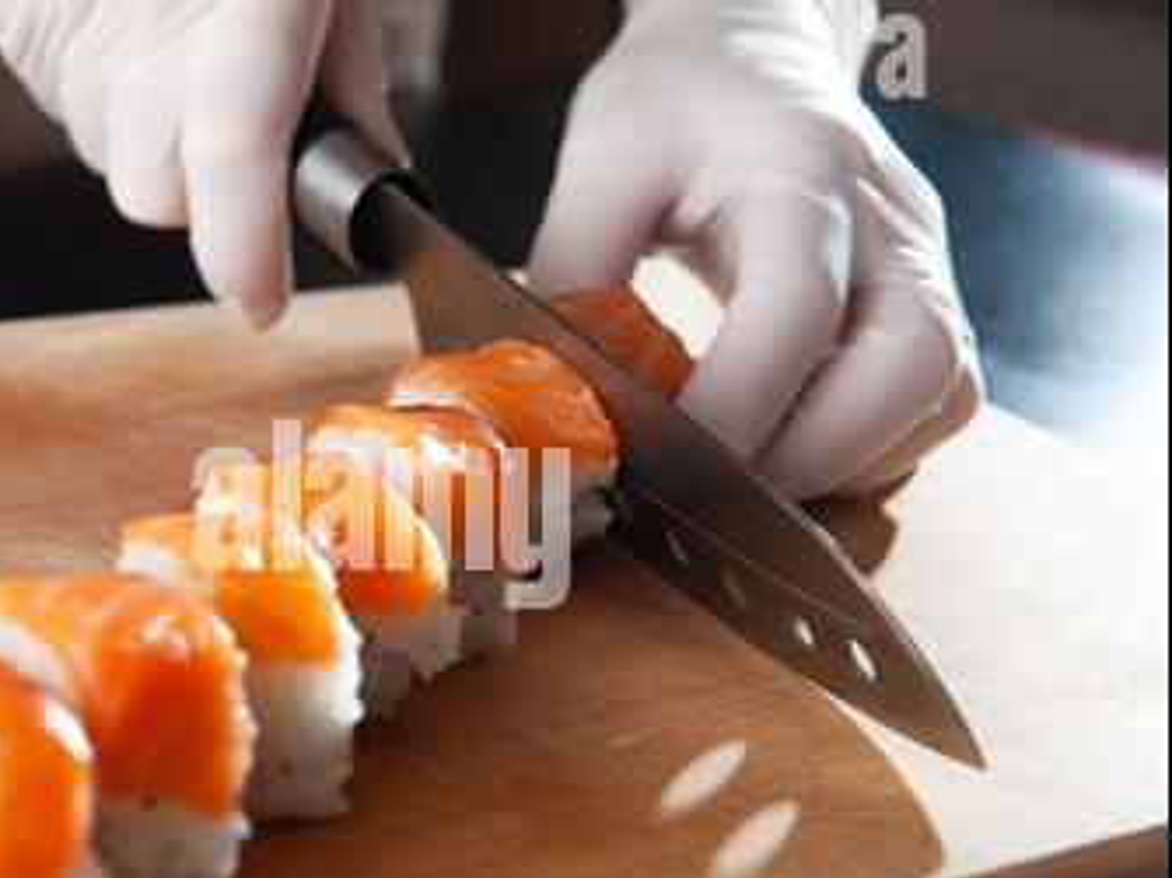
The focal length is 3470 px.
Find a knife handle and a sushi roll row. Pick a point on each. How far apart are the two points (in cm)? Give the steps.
Knife handle: at (344, 187), depth ≈ 68.5 cm
Sushi roll row: at (204, 669), depth ≈ 50.7 cm
Difference in the image plane ≈ 9.1 cm
Depth difference = 68.5 - 50.7 = 17.8 cm
Straight-line distance = sqrt(difference in the image plane^2 + depth difference^2) = sqrt(9.1^2 + 17.8^2) = 20.0 cm
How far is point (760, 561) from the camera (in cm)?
61.0
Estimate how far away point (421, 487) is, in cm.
58.9
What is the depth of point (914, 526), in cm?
67.9
